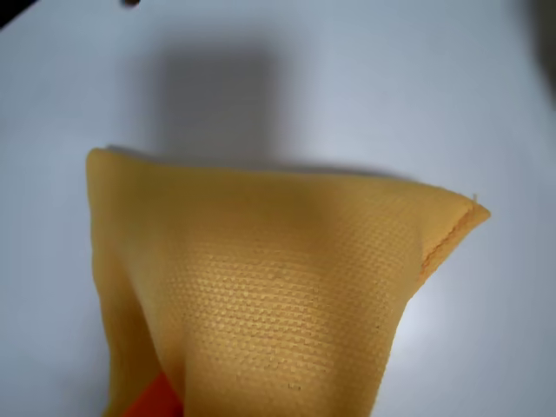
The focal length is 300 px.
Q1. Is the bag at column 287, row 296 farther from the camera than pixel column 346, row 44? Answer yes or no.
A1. No

